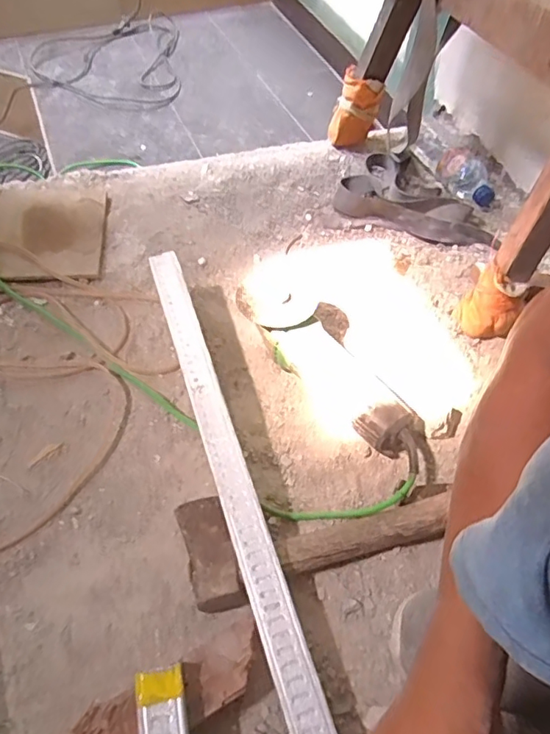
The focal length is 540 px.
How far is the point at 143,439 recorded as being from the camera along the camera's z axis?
621 millimetres

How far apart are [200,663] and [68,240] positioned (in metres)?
0.612

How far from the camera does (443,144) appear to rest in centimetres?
95.1

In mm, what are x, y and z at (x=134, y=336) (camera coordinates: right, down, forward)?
(-189, -41, 719)

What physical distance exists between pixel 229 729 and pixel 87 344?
1.503 ft

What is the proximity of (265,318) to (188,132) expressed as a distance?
0.852 m

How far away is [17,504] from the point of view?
1.835 ft

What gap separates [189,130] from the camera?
130.5cm

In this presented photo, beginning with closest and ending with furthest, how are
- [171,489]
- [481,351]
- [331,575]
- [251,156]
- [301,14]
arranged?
[331,575]
[171,489]
[481,351]
[251,156]
[301,14]

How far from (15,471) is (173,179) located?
1.930 ft

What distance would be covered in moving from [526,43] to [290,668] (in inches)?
24.85

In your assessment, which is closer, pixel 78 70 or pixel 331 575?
pixel 331 575

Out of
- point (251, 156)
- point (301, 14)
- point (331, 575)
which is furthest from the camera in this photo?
point (301, 14)

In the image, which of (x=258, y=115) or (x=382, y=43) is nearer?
(x=382, y=43)

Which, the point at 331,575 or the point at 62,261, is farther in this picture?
the point at 62,261

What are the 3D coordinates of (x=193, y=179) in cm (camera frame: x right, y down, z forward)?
(-14.2, -32.9, 94.2)

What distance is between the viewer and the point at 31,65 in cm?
148.5

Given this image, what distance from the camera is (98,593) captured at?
0.516 metres

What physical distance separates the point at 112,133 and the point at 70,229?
1.894ft

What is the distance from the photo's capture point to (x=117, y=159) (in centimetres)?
121.0

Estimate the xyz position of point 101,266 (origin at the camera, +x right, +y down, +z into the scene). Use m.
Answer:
(-0.255, -0.148, 0.791)

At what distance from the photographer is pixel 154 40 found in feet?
5.107

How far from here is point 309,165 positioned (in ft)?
3.160
